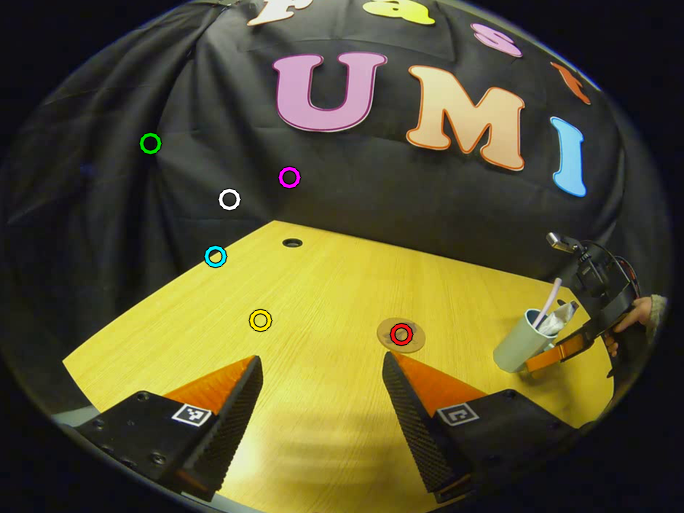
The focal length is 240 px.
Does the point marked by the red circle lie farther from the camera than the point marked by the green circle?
No
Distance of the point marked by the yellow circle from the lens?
Close to 0.344 meters.
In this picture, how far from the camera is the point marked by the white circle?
I'd say 0.636 meters.
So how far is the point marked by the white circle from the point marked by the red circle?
Estimated: 0.629 meters.
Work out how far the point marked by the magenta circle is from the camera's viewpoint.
Close to 0.629 meters.
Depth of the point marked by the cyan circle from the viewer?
Depth: 0.501 meters.
